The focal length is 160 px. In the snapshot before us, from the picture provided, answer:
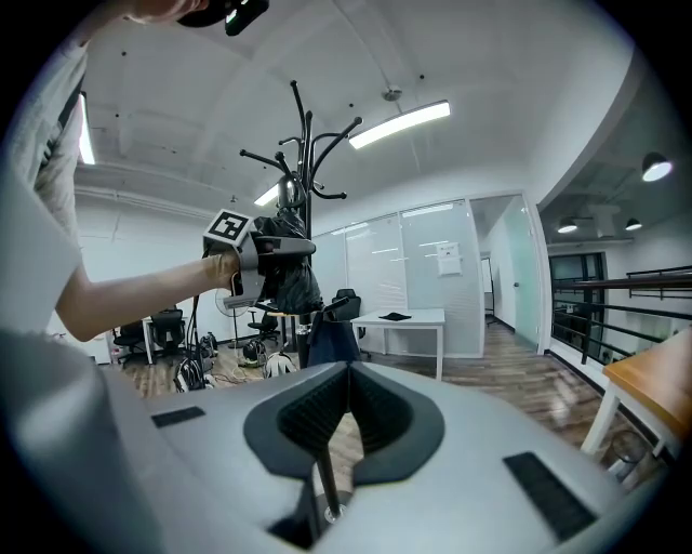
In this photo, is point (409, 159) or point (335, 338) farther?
point (409, 159)

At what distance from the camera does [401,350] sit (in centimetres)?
254.3

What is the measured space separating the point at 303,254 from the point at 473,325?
105.65 inches

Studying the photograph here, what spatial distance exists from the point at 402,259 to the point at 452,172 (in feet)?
5.807

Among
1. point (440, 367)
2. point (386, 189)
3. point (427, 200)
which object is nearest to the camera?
point (440, 367)

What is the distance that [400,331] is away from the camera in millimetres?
2567

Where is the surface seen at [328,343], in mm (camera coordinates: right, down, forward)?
(-43, 137, 335)

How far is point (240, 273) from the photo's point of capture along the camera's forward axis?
0.230 meters

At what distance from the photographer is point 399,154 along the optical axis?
2.528m

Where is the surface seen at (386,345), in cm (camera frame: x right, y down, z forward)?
(66.3, 114.7, 266.8)

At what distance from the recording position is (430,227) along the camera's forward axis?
2401 mm

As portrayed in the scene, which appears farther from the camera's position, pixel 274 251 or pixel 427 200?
pixel 427 200

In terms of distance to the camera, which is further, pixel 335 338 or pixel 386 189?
pixel 386 189

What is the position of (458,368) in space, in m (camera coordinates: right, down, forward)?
(1.496, 1.202, 1.794)

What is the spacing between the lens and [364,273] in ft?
9.730

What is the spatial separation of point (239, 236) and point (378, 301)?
270.3cm

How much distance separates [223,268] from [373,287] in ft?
8.939

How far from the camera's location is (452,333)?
85.11 inches

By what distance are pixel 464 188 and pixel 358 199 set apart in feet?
6.421

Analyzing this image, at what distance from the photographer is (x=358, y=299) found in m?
2.926

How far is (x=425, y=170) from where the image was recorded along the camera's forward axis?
8.017 ft

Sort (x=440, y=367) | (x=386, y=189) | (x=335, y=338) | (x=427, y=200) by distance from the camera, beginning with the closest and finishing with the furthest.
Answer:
1. (x=335, y=338)
2. (x=440, y=367)
3. (x=427, y=200)
4. (x=386, y=189)

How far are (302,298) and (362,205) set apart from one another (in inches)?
125.16
